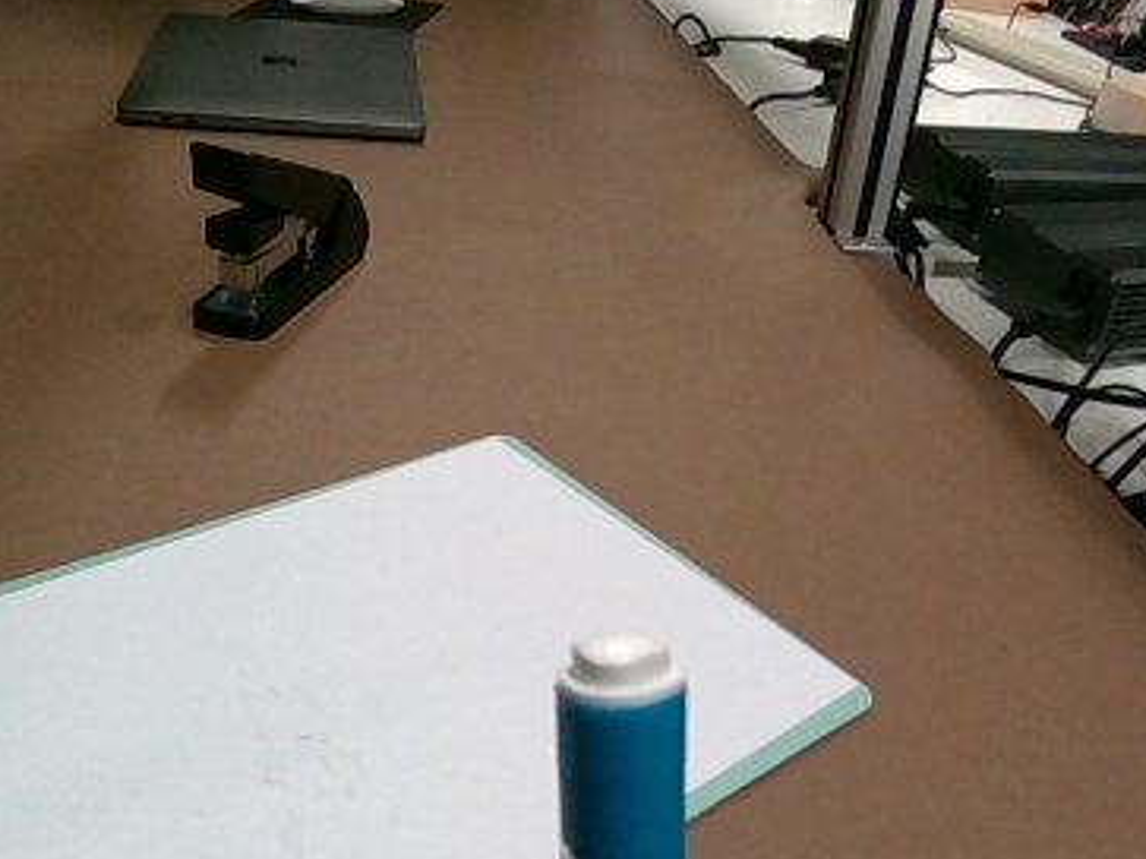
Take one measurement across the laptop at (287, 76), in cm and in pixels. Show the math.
Real size ≈ 21.4 cm
Edge pixels: (136, 68), (419, 84)
Size in the image = √((419 − 136)² + (84 − 68)²) = 283 px
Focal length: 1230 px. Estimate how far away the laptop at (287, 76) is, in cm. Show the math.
Depth = focal length × real size ÷ size in the image = 1230 × 21.4 ÷ 283 = 93.0 cm
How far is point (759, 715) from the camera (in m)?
0.417
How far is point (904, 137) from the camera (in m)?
0.813
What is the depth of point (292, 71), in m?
0.974
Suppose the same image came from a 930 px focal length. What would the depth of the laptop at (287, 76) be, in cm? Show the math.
Depth = focal length × real size ÷ size in the image = 930 × 21.4 ÷ 283 = 70.3 cm
